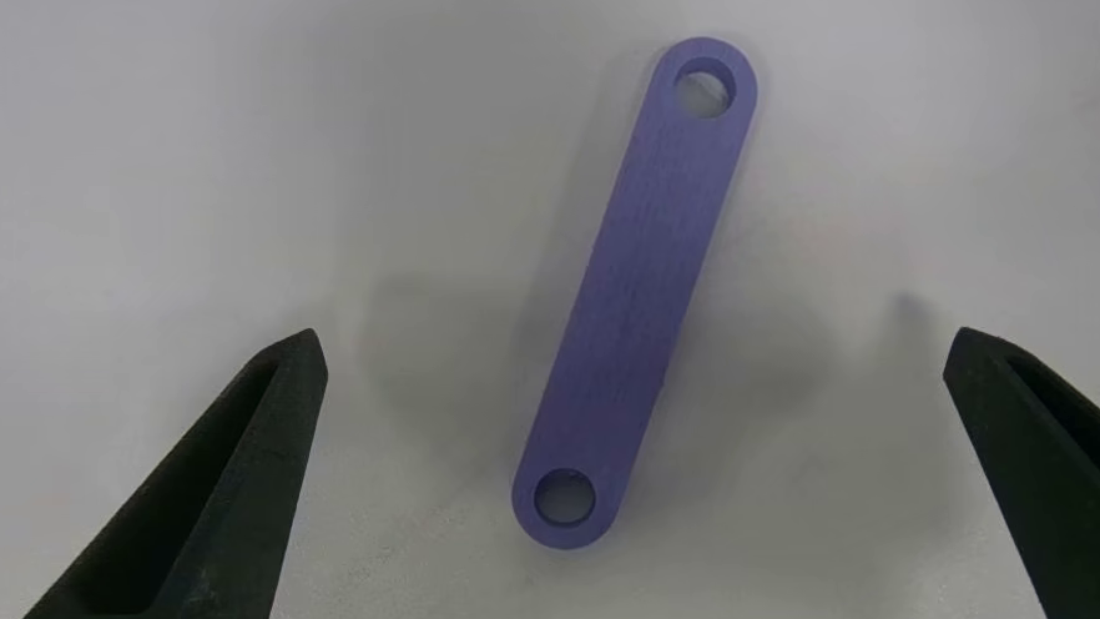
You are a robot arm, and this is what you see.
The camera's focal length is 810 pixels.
[request] Next: overall length of the lilac bar. Round it. Say it as you would aloud.
[reply] Nine centimetres.
[request] Depth to the lilac bar, please. Round it. Say it as you would aloud.
[reply] Fourteen centimetres.
[request] What would you say the width of the lilac bar is? Round it. Say it as you would aloud.
[reply] Two centimetres.
